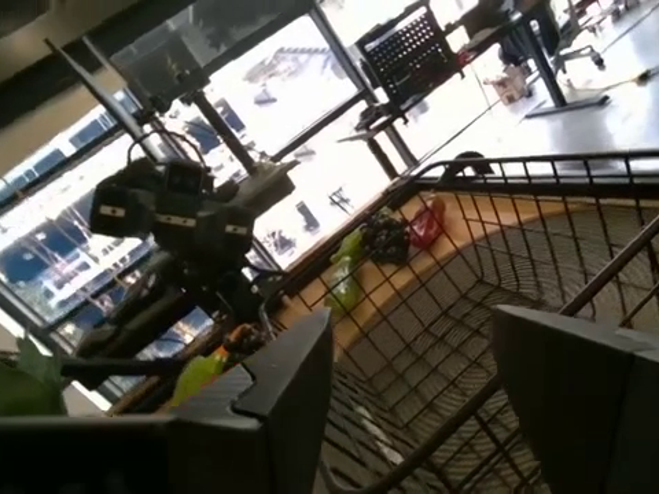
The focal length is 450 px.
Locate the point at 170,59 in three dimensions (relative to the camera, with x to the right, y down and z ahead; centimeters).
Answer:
(-109.2, -130.3, 318.7)

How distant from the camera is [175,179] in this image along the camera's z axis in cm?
61.2

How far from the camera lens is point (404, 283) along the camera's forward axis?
0.543 metres

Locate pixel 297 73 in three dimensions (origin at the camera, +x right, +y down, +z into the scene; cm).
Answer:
(-23.8, -132.6, 342.0)

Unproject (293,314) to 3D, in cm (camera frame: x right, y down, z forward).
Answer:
(-5.3, 10.3, 68.3)

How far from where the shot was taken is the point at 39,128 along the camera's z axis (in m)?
3.220

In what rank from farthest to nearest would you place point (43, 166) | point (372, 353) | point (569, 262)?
1. point (43, 166)
2. point (372, 353)
3. point (569, 262)

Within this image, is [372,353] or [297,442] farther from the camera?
[372,353]

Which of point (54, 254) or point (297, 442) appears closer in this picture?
point (297, 442)

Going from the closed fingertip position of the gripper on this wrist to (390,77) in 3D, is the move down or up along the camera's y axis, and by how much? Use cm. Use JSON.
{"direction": "up", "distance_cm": 98.4}

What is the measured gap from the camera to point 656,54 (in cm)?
281.8

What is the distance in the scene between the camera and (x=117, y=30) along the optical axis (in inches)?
121.99

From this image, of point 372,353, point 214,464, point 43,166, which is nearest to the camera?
point 214,464

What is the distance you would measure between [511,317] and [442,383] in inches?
11.60

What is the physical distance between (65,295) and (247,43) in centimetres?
228.1

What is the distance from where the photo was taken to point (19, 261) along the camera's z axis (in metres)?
3.330

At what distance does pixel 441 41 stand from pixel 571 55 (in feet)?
4.572

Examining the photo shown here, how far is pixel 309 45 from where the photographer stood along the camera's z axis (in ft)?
11.145

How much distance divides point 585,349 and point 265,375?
5.2 cm

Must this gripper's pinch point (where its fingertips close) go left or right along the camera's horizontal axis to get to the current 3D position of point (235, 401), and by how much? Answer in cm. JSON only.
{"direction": "left", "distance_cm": 3.4}

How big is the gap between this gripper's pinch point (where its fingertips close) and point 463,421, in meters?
0.067

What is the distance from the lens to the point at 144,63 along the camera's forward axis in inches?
124.45

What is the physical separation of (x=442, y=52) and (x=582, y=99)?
3.721ft

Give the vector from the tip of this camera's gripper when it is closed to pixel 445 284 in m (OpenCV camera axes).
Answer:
(0.108, 0.023, 0.375)

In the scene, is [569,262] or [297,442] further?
[569,262]

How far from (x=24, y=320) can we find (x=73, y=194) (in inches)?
38.32

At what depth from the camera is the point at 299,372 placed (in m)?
0.072
